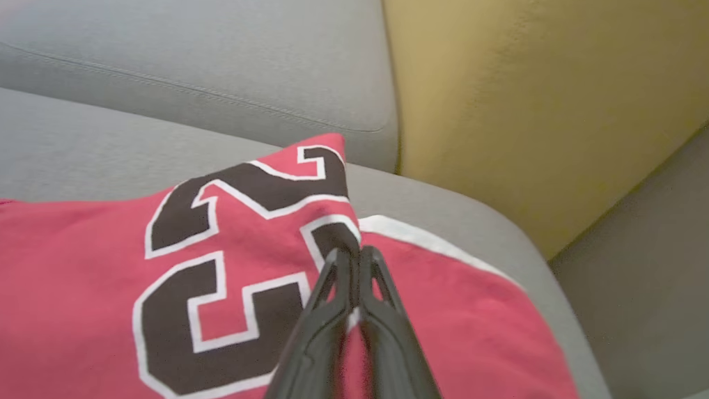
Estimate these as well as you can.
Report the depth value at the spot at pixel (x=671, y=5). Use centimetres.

Around 31.7 cm.

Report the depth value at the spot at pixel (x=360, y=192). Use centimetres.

Around 31.4 cm.

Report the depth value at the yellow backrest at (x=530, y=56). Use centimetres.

Around 35.8 cm.

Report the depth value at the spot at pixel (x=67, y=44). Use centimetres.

Around 41.1 cm.

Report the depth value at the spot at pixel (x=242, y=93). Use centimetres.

Around 43.7 cm.

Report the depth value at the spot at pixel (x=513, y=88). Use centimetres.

Around 38.1 cm.

